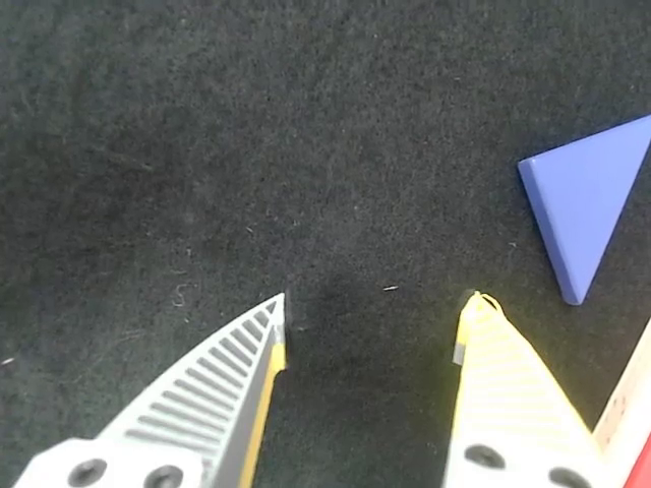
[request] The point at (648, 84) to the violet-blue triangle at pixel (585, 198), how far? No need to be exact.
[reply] 5 cm
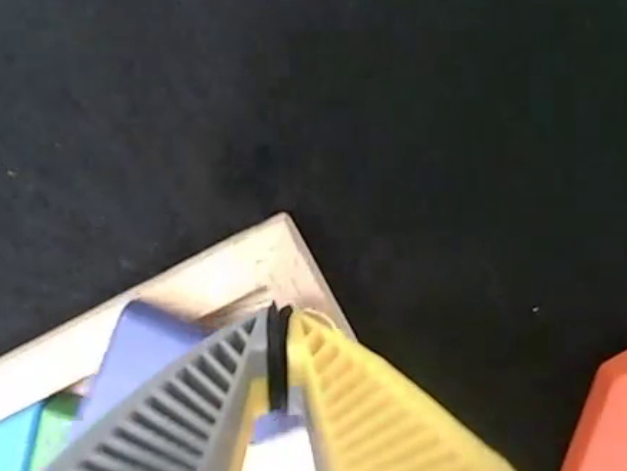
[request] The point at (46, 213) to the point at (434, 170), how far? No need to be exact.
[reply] 7 cm
